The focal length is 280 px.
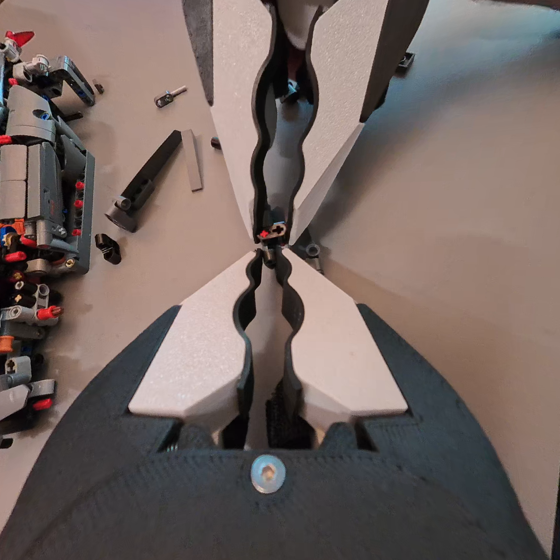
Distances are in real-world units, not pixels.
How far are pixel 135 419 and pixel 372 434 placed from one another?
0.169 ft

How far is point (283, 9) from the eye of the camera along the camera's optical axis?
12.3cm

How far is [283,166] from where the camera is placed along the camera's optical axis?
0.195 meters

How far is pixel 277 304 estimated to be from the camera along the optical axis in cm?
16.3

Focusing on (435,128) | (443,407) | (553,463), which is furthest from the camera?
(435,128)

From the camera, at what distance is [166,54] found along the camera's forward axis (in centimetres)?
24.9

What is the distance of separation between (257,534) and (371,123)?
22.6cm

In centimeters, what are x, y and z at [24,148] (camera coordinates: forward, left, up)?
(16.2, 15.4, 7.9)

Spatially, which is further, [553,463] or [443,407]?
[553,463]

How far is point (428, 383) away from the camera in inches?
2.77

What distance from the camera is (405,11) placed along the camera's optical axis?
101 mm

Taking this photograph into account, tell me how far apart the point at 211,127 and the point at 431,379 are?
0.222m

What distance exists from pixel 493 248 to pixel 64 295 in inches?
10.39

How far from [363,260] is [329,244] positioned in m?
0.023

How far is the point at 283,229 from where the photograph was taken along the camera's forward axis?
14.5 cm

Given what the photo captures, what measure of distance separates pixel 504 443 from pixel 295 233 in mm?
137

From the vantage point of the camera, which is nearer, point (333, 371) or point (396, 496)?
point (396, 496)

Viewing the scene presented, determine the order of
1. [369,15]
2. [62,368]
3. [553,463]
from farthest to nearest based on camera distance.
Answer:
[62,368] → [553,463] → [369,15]

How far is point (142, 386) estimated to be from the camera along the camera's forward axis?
6.7 cm

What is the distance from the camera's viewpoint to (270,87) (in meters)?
0.138

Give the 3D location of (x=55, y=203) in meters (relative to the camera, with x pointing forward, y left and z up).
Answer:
(0.167, 0.139, 0.047)

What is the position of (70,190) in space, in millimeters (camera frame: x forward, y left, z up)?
(204, 158, 67)

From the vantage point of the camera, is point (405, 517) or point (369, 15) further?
point (369, 15)
